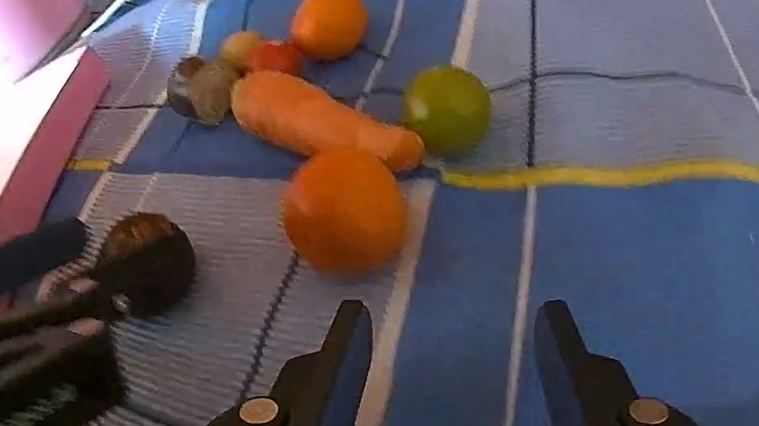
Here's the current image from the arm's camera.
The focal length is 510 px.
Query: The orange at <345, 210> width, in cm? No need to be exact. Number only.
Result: 4
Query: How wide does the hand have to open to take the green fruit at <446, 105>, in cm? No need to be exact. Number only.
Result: 3
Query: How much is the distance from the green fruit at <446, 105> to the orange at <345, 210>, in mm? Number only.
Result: 55
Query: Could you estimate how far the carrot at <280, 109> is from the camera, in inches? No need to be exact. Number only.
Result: 8
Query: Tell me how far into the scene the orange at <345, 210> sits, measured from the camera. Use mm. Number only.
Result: 146
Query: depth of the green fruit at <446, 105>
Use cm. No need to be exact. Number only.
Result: 18
